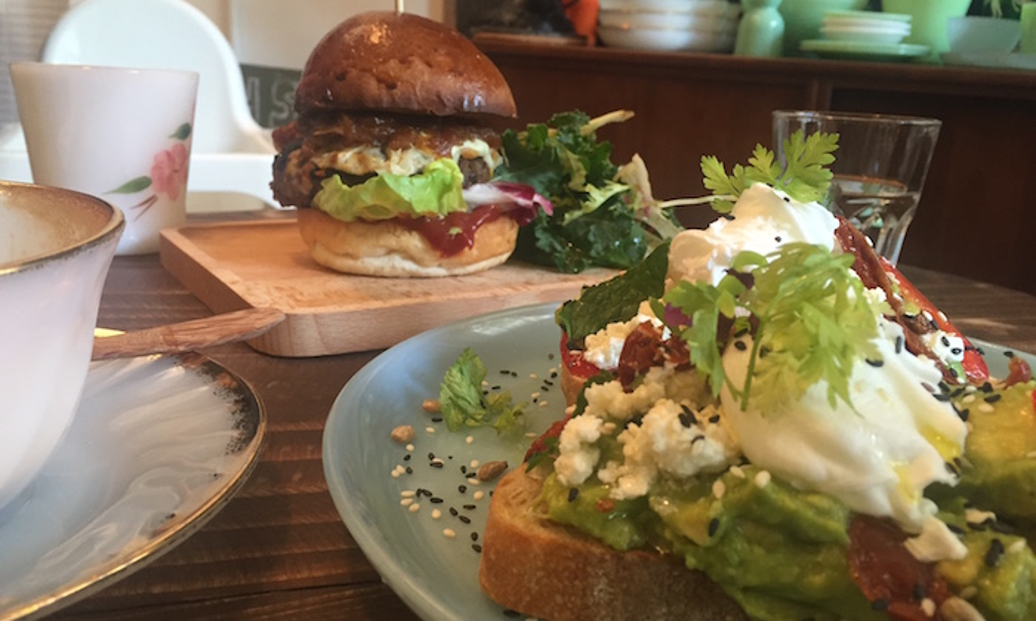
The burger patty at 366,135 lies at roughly 64.5 cm from the camera.
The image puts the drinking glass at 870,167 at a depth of 64.1 cm.
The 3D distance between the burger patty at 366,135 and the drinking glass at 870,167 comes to 26.2 cm.
